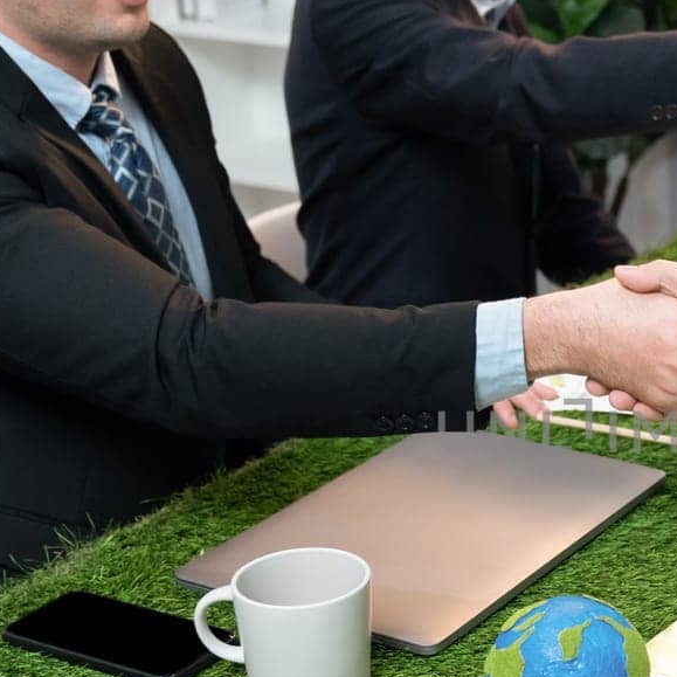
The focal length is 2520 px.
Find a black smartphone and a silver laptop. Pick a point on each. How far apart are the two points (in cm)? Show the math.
Black smartphone: pixel (114, 638), depth ≈ 160.5 cm
Silver laptop: pixel (447, 526), depth ≈ 175.0 cm
Offset across the image ≈ 20.8 cm
Depth offset = 175.0 - 160.5 = 14.5 cm
Total distance = √(offset across the image² + depth offset²) = √(20.8² + 14.5²) = 25.4 cm
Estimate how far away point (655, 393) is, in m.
1.88
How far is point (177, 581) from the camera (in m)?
1.69
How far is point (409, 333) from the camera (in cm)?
178.0
